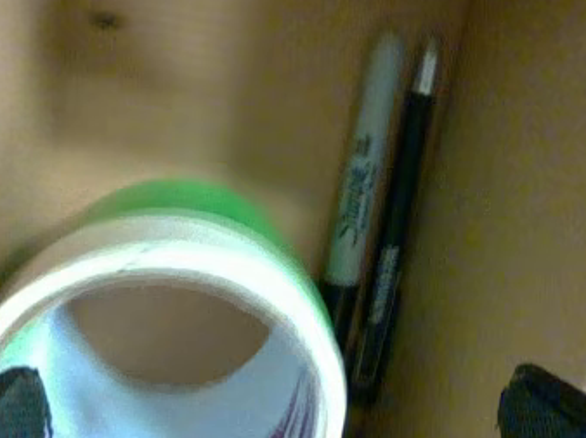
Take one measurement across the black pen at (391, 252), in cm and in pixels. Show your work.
Real span ≈ 13.8 cm
Endpoints: (363, 401), (432, 39)
Span in the image = √((432 − 363)² + (401 − 39)²) = 369 px
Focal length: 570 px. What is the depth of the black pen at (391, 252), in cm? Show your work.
Depth = focal length × real span / span in the image = 570 × 13.8 / 369 = 21.3 cm
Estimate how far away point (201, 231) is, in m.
0.134
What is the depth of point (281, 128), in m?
0.189
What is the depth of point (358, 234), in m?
0.200
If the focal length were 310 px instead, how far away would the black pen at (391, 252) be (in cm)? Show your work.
Depth = focal length × real span / span in the image = 310 × 13.8 / 369 = 11.6 cm
